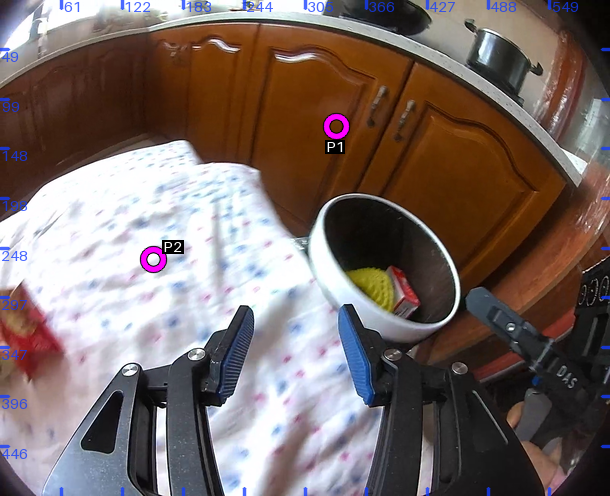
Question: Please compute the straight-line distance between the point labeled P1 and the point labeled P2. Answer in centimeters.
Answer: 52.9 cm.

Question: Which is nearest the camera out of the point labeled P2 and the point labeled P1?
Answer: The point labeled P2.

